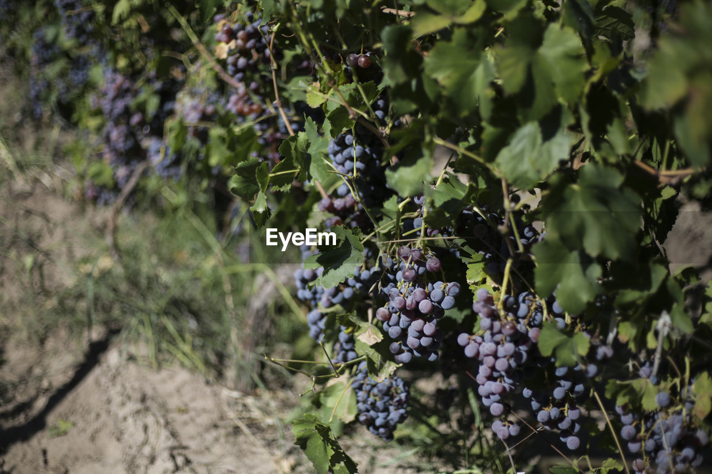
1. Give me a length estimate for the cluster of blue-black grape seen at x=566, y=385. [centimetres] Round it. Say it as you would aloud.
sixteen centimetres
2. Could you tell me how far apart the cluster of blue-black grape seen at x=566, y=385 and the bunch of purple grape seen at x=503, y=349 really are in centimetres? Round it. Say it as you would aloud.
eleven centimetres
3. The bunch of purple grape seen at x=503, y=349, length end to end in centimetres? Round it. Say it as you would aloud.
sixteen centimetres
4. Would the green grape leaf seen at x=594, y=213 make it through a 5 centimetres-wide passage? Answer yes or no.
no
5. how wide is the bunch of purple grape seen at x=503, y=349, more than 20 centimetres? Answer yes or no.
no
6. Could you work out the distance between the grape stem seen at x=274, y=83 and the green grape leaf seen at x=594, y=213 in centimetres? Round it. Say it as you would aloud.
fifty-four centimetres
